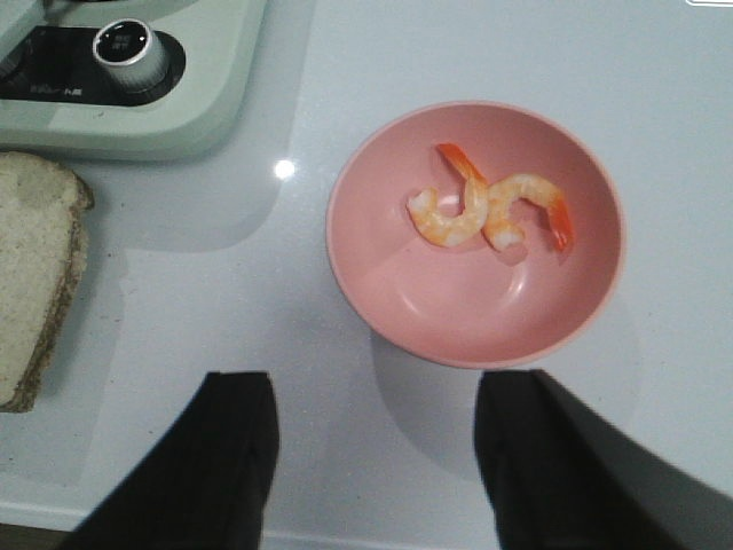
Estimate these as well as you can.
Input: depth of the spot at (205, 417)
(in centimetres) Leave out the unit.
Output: 8.9
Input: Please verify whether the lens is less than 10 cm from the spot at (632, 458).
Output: Yes
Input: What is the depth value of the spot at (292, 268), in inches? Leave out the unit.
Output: 12.7
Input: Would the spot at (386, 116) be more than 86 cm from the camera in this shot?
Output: No
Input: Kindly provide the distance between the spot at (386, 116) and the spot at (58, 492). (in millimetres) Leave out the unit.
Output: 275
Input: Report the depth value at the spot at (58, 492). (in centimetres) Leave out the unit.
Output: 28.7
